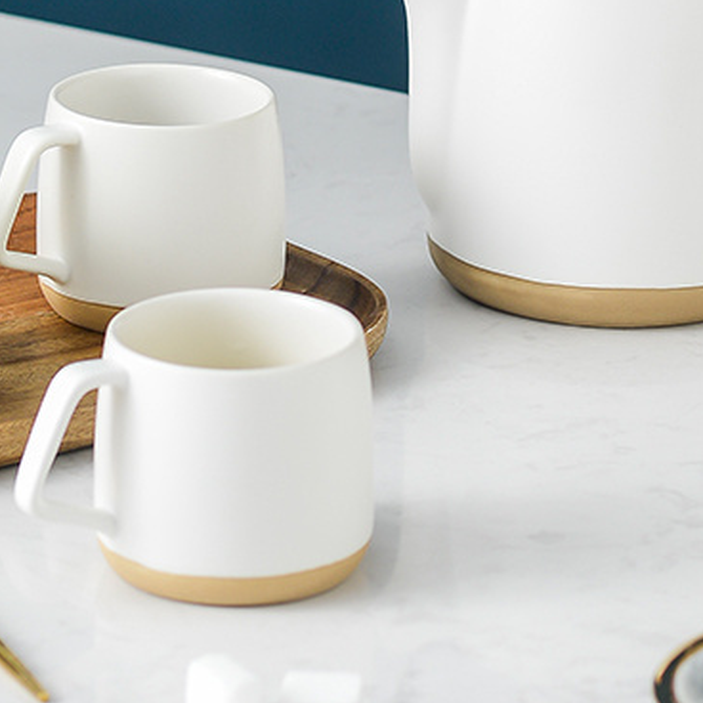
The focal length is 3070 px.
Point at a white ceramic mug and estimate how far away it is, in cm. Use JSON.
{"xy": [218, 446], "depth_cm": 90.5}
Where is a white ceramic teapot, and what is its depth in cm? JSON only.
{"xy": [614, 85], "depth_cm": 112.5}
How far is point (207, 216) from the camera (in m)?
1.089
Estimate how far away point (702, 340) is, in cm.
117.1
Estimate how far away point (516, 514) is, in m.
1.021
